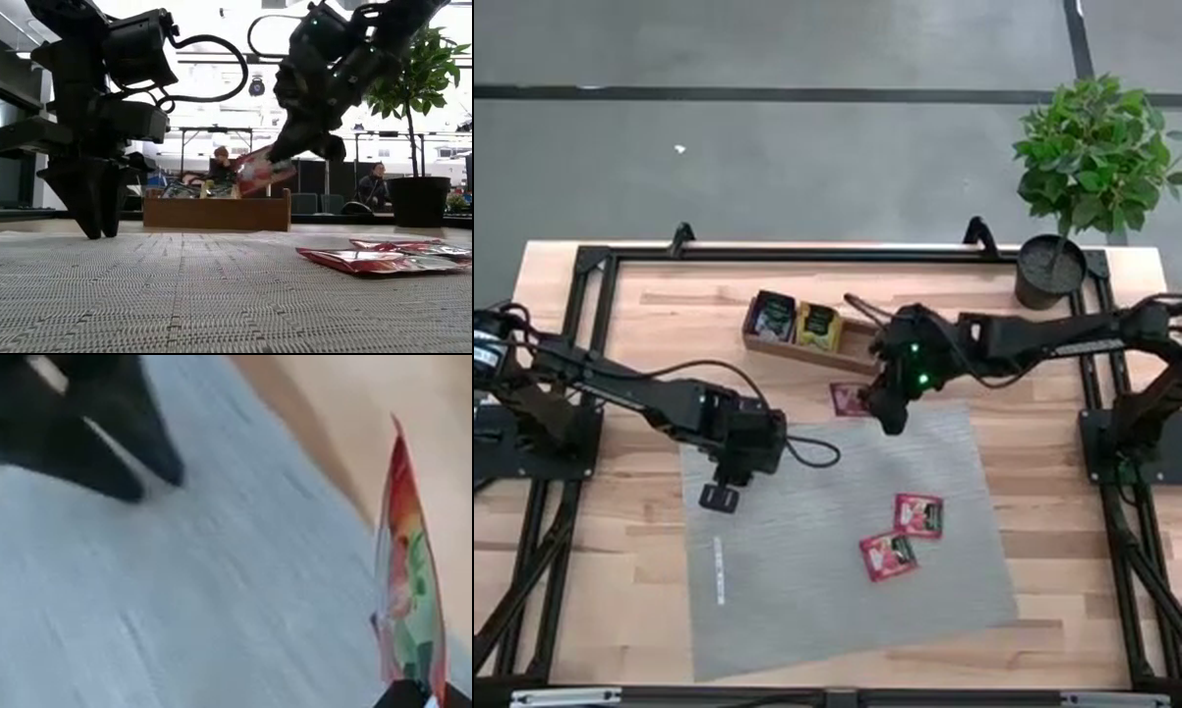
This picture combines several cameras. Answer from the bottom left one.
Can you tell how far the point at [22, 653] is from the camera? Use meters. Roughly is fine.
roughly 0.33 meters
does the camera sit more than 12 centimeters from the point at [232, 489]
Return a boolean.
true
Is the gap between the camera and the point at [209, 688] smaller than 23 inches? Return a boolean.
true
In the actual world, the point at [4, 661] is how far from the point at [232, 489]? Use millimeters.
roughly 153 millimeters
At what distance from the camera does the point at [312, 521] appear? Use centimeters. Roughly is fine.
roughly 25 centimeters
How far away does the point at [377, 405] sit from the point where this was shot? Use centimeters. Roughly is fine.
roughly 26 centimeters
